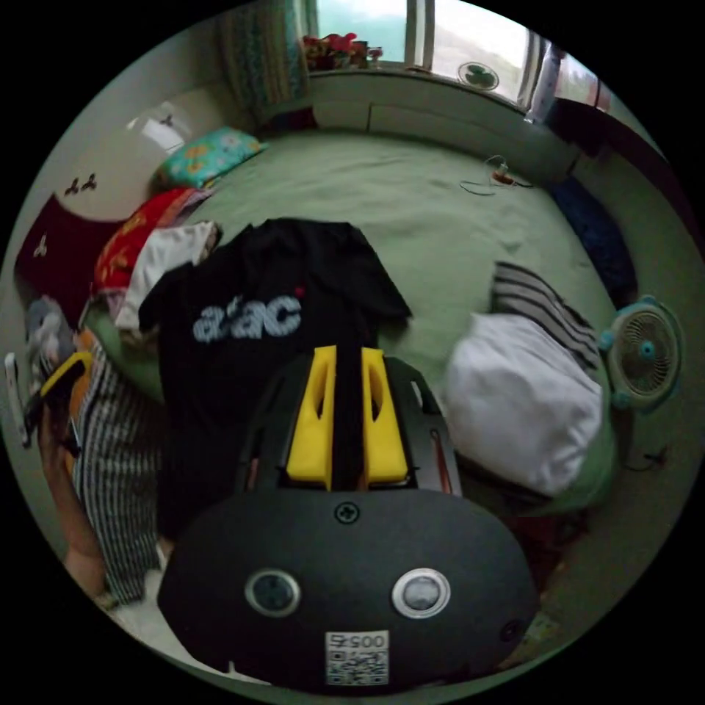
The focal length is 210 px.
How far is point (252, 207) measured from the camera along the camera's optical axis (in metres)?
0.536

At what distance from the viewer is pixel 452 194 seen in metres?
0.558

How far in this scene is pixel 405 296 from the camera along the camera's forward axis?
0.401 meters

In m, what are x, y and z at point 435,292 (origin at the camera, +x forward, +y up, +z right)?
(0.402, 0.138, 0.169)

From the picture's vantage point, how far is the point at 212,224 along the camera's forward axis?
16.48 inches

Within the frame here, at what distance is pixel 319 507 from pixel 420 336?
361 millimetres

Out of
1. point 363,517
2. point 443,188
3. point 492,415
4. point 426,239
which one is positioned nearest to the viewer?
point 363,517

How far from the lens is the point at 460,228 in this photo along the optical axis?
18.90 inches

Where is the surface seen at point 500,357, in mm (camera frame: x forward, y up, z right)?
(245, 2, 201)

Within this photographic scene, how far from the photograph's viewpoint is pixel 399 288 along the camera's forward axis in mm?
408

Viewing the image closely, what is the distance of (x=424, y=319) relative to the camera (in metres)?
0.383

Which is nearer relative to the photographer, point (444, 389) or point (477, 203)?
point (444, 389)

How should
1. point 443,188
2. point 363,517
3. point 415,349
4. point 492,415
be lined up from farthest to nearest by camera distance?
1. point 443,188
2. point 415,349
3. point 492,415
4. point 363,517

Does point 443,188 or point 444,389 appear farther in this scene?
point 443,188

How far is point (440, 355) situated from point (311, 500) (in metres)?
0.356

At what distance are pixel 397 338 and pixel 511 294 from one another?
22.8 centimetres

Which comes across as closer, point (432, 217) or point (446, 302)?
point (446, 302)

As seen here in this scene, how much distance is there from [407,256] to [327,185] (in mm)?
435

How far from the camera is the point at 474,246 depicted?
0.453 meters

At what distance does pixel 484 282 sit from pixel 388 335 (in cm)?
27.8

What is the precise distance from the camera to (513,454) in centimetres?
21.7

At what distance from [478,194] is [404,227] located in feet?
1.535

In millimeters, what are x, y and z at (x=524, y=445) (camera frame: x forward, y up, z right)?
(213, -120, 235)
